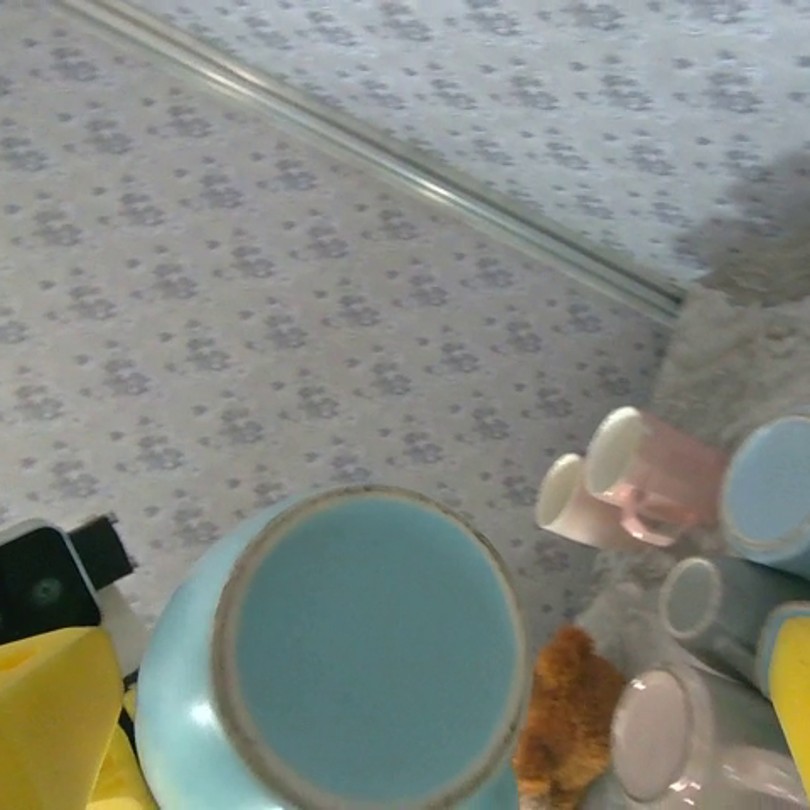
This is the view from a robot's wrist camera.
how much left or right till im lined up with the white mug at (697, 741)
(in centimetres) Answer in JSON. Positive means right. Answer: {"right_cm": 13.2}
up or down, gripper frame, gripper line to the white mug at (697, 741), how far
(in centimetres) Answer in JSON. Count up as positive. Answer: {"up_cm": -22.7}
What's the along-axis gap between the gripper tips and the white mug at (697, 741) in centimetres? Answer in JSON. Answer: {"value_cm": 16.0}
